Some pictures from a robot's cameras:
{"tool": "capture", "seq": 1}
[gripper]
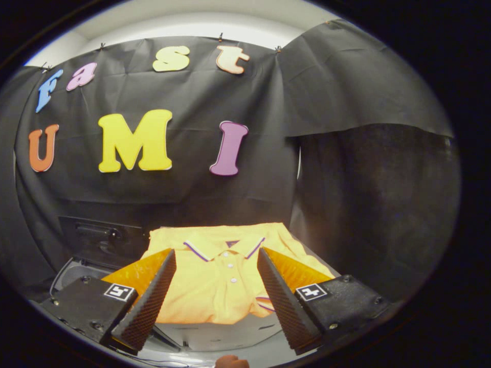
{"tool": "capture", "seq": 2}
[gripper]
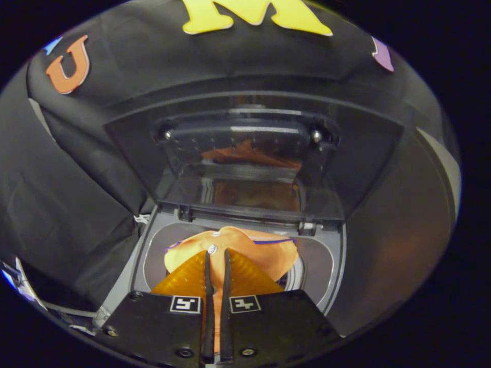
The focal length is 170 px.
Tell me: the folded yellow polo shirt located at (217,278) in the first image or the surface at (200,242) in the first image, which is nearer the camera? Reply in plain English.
The closer one is the folded yellow polo shirt located at (217,278) in the first image.
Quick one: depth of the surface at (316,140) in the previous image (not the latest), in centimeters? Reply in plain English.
About 66.7 cm from the camera.
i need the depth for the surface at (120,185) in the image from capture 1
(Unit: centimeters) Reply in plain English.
60.5 cm from the camera.
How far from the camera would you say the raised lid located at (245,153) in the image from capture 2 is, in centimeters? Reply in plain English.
Approximately 15.8 cm.
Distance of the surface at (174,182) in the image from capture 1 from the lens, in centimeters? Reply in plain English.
I'd say 70.6 cm.
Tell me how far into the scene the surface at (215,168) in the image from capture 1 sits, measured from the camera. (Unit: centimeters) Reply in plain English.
I'd estimate 75.8 cm.
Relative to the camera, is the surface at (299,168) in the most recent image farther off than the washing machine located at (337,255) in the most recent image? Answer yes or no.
no
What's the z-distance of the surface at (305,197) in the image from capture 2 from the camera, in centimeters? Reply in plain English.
Roughly 21.8 cm from the viewpoint.
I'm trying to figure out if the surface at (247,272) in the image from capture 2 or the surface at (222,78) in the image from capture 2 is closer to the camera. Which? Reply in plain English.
Going with the surface at (247,272) in the image from capture 2.
